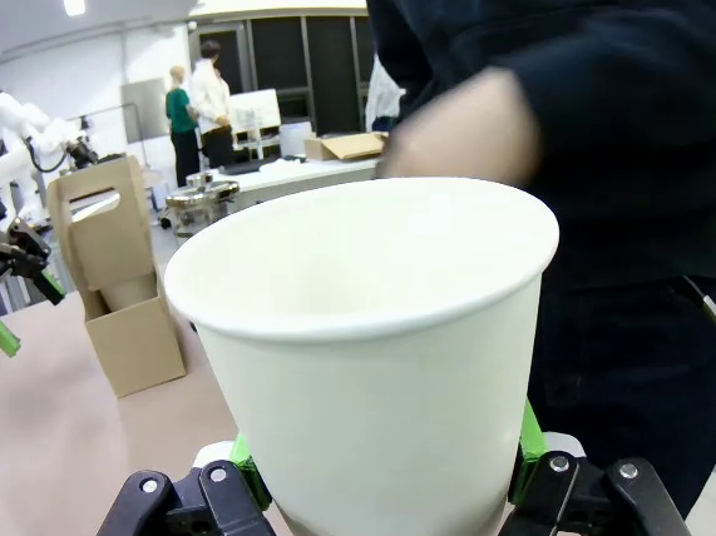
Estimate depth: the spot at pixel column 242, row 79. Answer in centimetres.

roughly 598 centimetres

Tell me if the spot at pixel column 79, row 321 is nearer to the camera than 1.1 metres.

yes

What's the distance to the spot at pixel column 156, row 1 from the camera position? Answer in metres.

roughly 4.38 metres

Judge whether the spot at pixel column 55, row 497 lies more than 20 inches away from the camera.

no

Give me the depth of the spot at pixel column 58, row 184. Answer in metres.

roughly 0.39 metres

